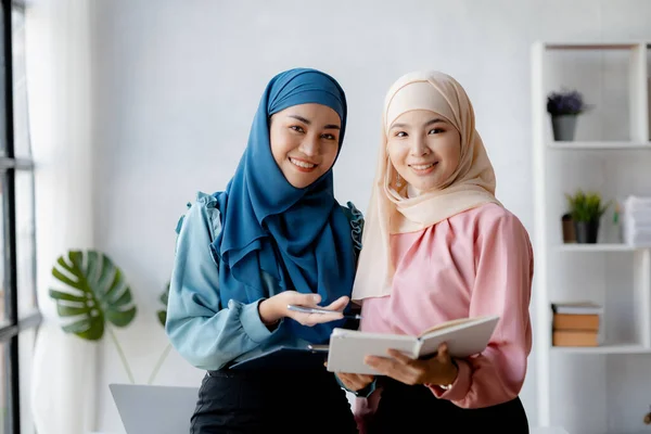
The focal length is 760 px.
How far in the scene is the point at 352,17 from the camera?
3.88 meters

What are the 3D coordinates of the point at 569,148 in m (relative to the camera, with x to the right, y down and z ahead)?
(1.19, -0.34, 3.71)

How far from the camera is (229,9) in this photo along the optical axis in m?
3.88

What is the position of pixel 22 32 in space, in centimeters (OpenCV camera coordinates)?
(-137, -84, 344)

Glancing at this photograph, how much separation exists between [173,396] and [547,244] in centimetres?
227

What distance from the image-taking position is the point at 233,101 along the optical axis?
3.88 meters

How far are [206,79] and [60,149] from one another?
81 cm

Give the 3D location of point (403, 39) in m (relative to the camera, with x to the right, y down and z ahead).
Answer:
(0.40, -0.91, 3.88)

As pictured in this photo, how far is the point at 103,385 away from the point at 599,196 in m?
2.69

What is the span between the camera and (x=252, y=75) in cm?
388

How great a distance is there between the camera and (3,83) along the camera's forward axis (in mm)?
3334

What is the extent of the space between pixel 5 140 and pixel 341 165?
5.21 ft

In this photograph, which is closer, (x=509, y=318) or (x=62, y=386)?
(x=509, y=318)

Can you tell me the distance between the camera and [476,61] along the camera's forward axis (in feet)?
12.8

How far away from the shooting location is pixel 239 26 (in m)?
3.88

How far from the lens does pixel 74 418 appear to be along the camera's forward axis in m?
3.51

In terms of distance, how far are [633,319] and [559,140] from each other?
103 centimetres

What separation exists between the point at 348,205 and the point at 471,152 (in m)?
0.41

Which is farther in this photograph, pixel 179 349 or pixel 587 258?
pixel 587 258

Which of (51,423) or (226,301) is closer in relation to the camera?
(226,301)

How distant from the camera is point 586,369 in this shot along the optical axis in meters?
3.92
